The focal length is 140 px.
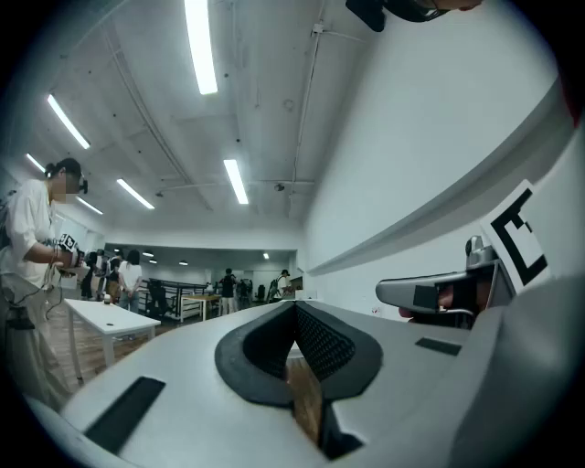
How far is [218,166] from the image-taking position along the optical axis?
249.8 cm

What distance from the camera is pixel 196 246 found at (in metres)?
3.479

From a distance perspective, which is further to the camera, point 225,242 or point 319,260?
point 225,242

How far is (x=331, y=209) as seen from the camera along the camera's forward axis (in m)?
1.882

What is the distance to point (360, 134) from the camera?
41.83 inches

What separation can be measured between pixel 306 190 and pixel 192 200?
134.02 inches

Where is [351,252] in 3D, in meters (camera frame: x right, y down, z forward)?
(0.682, 0.236, 1.567)

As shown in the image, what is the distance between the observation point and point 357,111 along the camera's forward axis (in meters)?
1.029

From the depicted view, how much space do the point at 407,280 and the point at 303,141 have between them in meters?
2.292

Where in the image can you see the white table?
[100,316]

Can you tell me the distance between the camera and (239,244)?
3.662m

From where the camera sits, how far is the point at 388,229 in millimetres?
887

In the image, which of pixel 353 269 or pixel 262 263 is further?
pixel 262 263

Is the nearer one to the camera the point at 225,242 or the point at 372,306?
the point at 372,306

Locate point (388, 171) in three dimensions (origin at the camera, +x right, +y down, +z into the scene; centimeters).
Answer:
(65.0, -42.4, 79.4)

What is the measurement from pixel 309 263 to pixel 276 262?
2830 mm

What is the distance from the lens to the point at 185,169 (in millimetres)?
2384

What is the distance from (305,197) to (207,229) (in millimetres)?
2977
